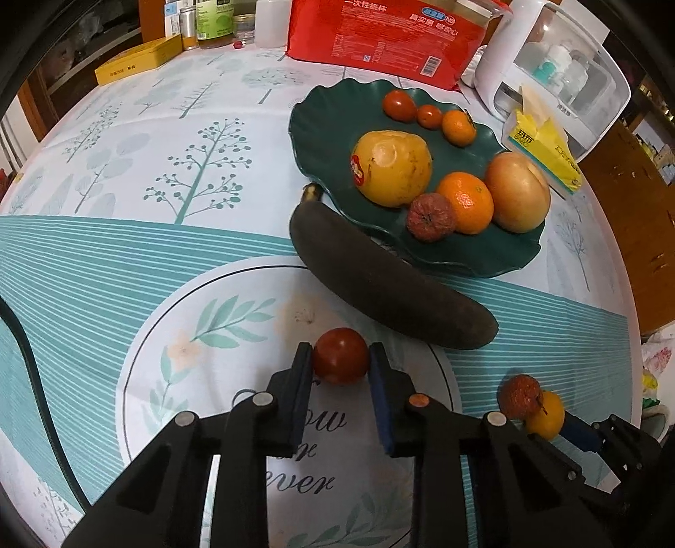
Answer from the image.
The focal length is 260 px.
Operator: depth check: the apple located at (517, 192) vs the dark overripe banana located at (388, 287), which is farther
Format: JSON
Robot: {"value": "apple"}
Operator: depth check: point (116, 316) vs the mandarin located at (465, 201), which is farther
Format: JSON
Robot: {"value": "mandarin located at (465, 201)"}
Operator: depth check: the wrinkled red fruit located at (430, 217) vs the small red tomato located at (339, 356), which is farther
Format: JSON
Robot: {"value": "wrinkled red fruit"}
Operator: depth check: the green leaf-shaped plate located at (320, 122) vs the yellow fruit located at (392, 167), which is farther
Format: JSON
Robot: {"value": "green leaf-shaped plate"}
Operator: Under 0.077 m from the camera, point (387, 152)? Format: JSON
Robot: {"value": false}
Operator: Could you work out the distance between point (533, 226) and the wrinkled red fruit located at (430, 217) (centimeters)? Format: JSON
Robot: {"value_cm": 10.2}
